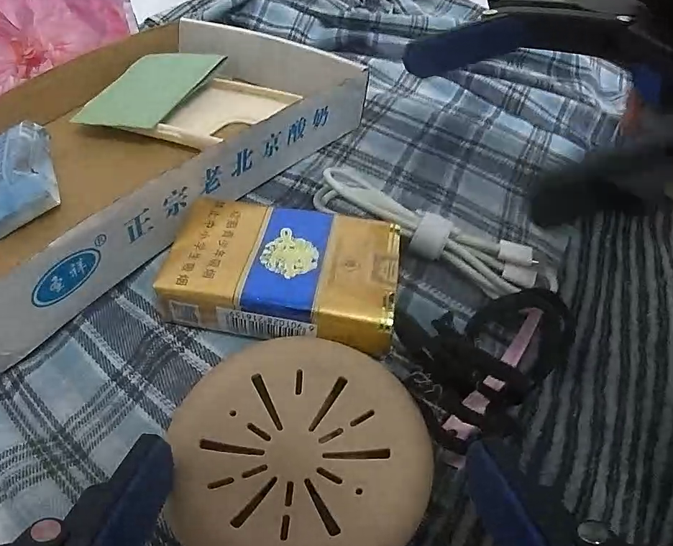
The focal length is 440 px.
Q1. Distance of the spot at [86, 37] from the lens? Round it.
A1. 30 centimetres or so.

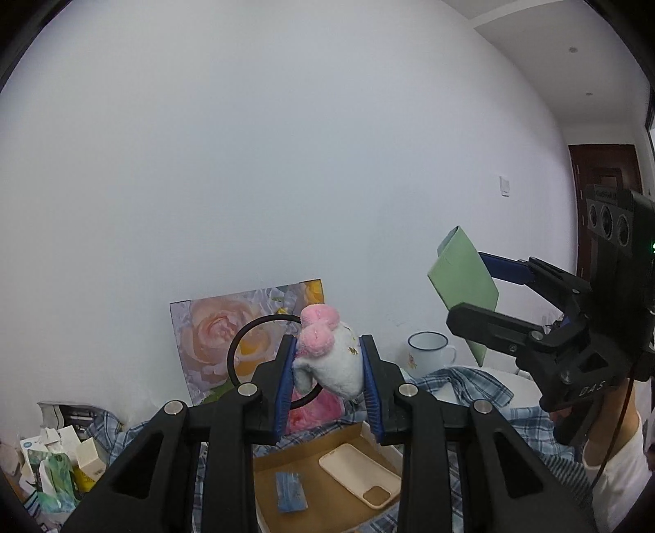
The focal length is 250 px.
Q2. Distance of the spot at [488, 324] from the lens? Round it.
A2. 10 centimetres or so.

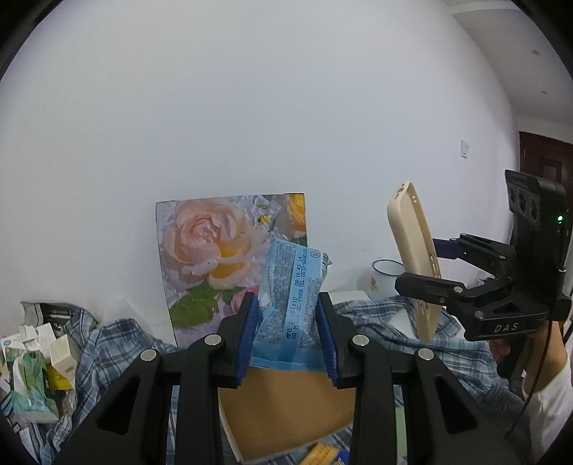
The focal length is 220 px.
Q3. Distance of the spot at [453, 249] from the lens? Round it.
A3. 18 centimetres or so.

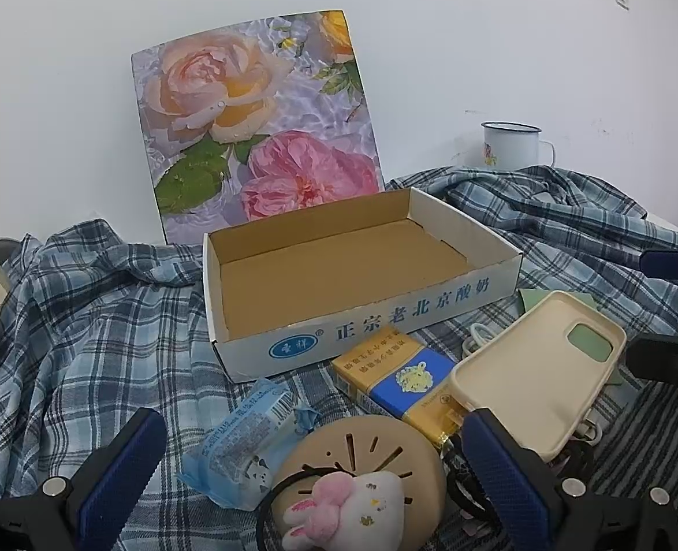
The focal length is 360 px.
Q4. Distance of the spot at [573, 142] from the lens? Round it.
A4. 69 centimetres or so.

